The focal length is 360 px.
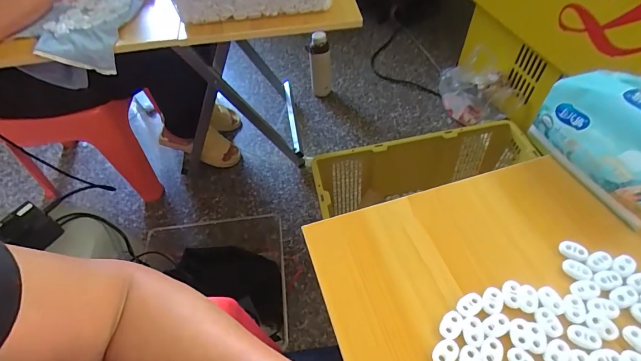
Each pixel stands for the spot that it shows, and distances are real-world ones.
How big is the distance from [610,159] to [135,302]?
0.431 m

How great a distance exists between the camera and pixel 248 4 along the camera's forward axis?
58.0cm

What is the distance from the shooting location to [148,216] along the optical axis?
39.59 inches

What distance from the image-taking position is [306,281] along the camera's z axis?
0.872 m

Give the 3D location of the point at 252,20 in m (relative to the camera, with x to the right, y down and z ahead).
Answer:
(-0.114, -0.266, 0.601)

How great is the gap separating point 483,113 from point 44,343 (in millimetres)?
1148

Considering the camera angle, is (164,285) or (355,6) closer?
(164,285)

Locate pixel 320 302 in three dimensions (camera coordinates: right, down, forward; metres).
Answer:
(-0.001, 0.280, 0.834)

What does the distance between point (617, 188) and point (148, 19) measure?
742 millimetres

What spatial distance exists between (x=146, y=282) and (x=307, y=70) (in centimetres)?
117.1

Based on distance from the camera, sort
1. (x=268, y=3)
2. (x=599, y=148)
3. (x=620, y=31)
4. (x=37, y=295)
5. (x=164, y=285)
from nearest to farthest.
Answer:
(x=37, y=295), (x=164, y=285), (x=599, y=148), (x=268, y=3), (x=620, y=31)

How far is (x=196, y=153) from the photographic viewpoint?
1051mm

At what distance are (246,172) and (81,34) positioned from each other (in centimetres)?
55.6

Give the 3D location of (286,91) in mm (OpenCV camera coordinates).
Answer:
(-111, -287, 1165)

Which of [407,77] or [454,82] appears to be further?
[407,77]

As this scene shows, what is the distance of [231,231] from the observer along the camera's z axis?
98.7cm

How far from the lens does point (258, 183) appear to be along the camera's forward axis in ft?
3.474

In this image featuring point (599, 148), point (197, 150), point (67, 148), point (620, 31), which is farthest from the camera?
point (67, 148)

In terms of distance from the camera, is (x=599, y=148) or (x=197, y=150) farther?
(x=197, y=150)

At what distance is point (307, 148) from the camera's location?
112.5 centimetres

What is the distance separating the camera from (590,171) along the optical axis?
35.2 centimetres

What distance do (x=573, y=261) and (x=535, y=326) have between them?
0.238 ft

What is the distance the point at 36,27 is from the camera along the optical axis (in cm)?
61.4
